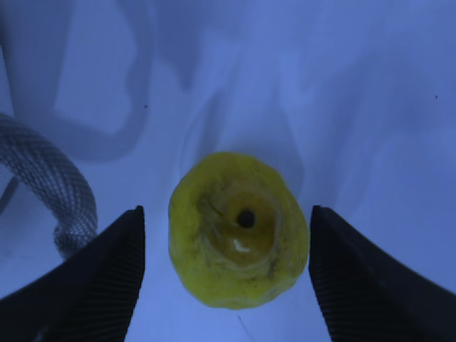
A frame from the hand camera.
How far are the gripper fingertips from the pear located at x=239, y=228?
0.011 metres

